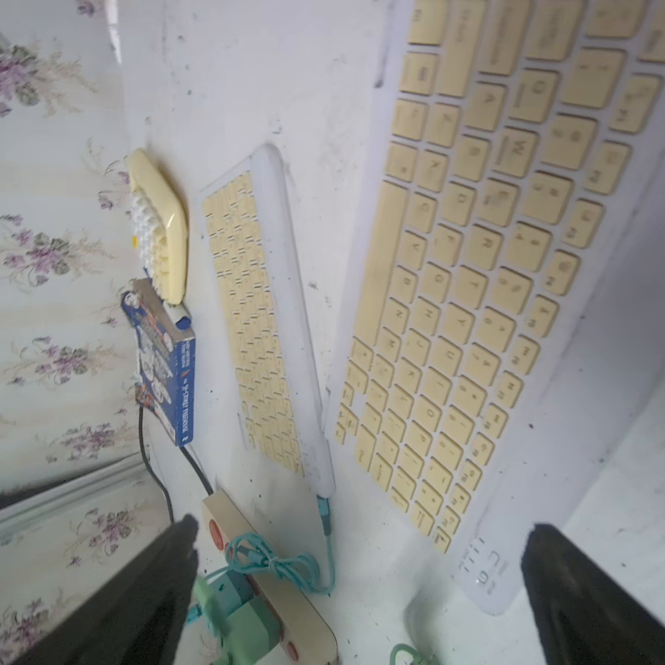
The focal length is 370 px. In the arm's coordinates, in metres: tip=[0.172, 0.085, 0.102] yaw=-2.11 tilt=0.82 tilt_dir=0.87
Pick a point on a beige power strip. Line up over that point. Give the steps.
Beige power strip: at (307, 638)
Spot straight below the gripper: (525, 400)
Gap right in the picture ≈ -0.148 m
Gap up in the picture ≈ -0.289 m
Picture right, in the arm's axes = (cos(yaw), sin(yaw)) = (cos(-2.11), sin(-2.11)) = (-0.513, -0.858)
Picture up, in the arm's axes = (-sin(yaw), cos(yaw)) = (0.858, -0.513)
Move = gap right × picture right + gap up × picture up = -0.148 × (-0.513, -0.858) + (-0.289) × (0.858, -0.513) = (-0.172, 0.275) m
Target = tip + move = (0.172, 0.085) + (-0.172, 0.275) = (0.000, 0.360) m
Length of the move = √((-0.172)² + 0.275²) = 0.324 m
Lined up to begin with (within 0.02 m)? 0.324 ≥ 0.02, so no
